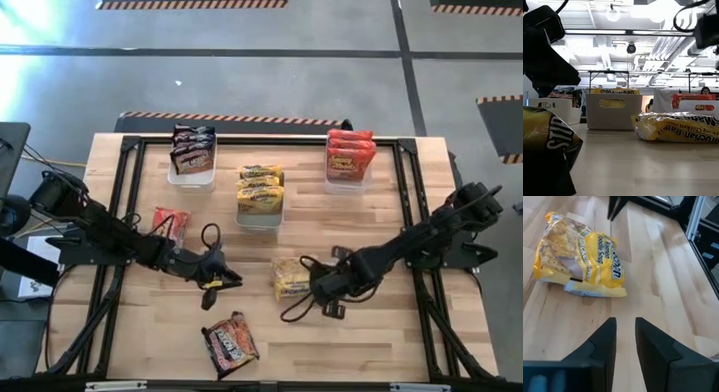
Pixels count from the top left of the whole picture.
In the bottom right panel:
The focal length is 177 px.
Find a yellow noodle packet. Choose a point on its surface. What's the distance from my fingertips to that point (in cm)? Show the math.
Where the fingertips would meet: pixel (628, 326), depth ~ 11.0 cm
Yellow noodle packet: pixel (579, 256), depth ~ 20.3 cm
Ahead = object depth - fingertip depth = 20.3 - 11.0 = 9.3 cm
Right of the fingertips ~ -4.7 cm
Down from the fingertips ~ -6.4 cm
Straight-line distance = sqrt(ahead**2 + right**2 + down**2) = sqrt(9.3**2 + (-4.7)**2 + (-6.4)**2) = 12.2 cm
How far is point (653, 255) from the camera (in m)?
0.358
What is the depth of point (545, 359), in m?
0.158
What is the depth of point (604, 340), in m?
0.073
